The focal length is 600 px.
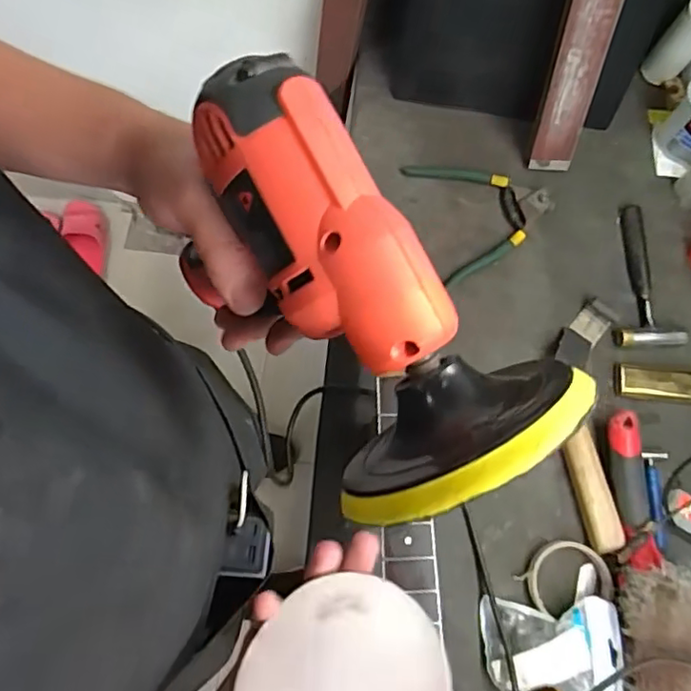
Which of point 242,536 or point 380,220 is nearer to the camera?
point 380,220

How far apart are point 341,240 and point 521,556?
1.731 ft

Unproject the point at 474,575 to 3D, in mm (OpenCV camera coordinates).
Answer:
(136, 238, 657)

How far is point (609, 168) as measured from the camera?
0.748 metres

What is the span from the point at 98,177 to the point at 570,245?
0.567 meters

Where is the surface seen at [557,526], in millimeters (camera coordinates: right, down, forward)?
(230, 194, 670)

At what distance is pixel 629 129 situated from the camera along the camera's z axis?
2.519 feet

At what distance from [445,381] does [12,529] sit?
0.160m

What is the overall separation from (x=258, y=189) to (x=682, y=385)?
620 millimetres

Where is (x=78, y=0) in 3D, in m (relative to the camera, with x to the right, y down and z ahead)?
(-0.379, -0.491, 0.820)

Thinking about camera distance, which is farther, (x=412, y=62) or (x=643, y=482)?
(x=412, y=62)

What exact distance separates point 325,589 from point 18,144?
1.080 ft

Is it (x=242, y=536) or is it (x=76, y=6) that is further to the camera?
(x=76, y=6)

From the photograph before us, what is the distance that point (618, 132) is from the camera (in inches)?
30.19

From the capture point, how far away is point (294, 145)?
0.246m

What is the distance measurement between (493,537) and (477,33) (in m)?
0.589

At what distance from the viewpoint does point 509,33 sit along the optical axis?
2.241 feet

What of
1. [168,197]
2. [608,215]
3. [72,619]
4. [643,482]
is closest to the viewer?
[72,619]

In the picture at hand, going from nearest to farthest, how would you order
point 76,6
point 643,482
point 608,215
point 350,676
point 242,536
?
point 350,676, point 242,536, point 643,482, point 608,215, point 76,6

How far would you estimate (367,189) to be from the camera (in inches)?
9.98

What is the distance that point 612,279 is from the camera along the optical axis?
2.345ft

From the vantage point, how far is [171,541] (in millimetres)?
301

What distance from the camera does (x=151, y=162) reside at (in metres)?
0.320
